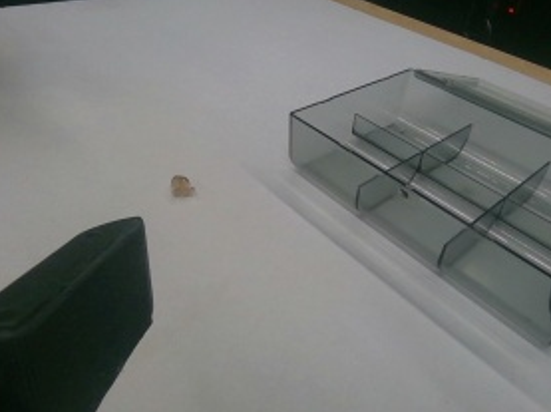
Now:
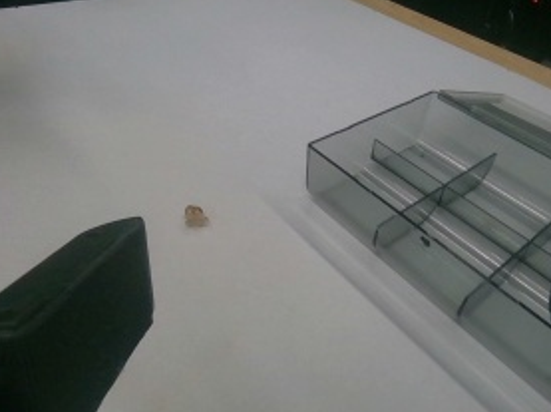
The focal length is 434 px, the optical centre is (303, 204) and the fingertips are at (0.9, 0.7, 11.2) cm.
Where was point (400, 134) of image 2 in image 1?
[380, 112]
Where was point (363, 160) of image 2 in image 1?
[344, 135]
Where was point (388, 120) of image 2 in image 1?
[368, 95]
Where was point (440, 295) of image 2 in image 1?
[422, 249]
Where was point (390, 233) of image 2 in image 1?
[373, 199]
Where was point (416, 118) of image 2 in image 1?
[395, 96]
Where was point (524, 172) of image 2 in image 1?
[499, 144]
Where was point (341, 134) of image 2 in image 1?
[322, 104]
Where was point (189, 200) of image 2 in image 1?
[175, 171]
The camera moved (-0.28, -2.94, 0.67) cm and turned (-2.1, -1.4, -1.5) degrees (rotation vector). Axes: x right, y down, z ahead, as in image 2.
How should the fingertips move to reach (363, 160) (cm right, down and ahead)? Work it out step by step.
Match in image 1: (344, 135)
Lens distortion: small
Corrected for the turn = (344, 135) rotated by (2.1, 1.4, 1.5) degrees = (357, 120)
Shift in y = 120 - 160 = -40 px
Pixels from centre = 120 - 204 = -84 px
Depth = (focal length * move down - pixels from centre * move ahead) / shift = (434 * (-2.94) - (-84) * 0.67) / (-40) = (-1275.96 - (-56.28)) / (-40) = -1219.68 / (-40) = 30.5 cm
Right of the camera = (x - centre x) * depth / focal length = (363 - 303) * 30.5 / 434 = 4.2 cm
Down from the camera = (y - centre y) * depth / focal length = (160 - 204) * 30.5 / 434 = -3.1 cm
From the fingertips = (right, down, depth) - fingertips = (4.2, -3.1, 30.5) - (0.9, 0.7, 11.2) = (3.3, -3.8, 19.3) cm
Between the fingers? no
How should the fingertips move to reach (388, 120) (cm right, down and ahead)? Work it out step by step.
Match in image 1: (368, 95)
Lens distortion: small
Corrected for the turn = (368, 95) rotated by (2.1, 1.4, 1.5) degrees = (383, 79)
Shift in y = 79 - 120 = -41 px
Pixels from centre = 79 - 204 = -125 px
Depth = (focal length * move down - pixels from centre * move ahead) / shift = (434 * (-2.94) - (-125) * 0.67) / (-41) = (-1275.96 - (-83.75)) / (-41) = -1192.21 / (-41) = 29.1 cm
Right of the camera = (x - centre x) * depth / focal length = (388 - 303) * 29.1 / 434 = 5.7 cm
Down from the camera = (y - centre y) * depth / focal length = (120 - 204) * 29.1 / 434 = -5.6 cm
From the fingertips = (right, down, depth) - fingertips = (5.7, -5.6, 29.1) - (0.9, 0.7, 11.2) = (4.8, -6.3, 17.9) cm
Between the fingers? no
